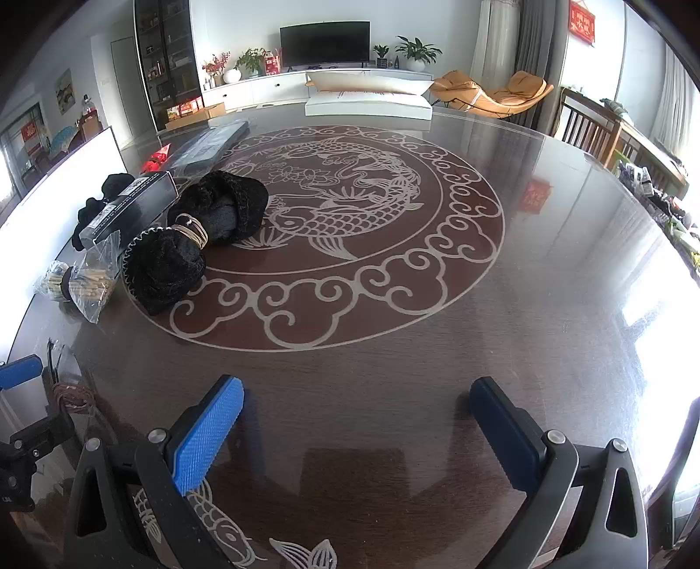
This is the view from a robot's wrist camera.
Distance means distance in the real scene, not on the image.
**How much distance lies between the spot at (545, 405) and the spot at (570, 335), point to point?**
approximately 5 cm

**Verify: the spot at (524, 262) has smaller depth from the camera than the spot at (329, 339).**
no

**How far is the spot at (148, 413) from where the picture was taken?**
approximately 10 cm

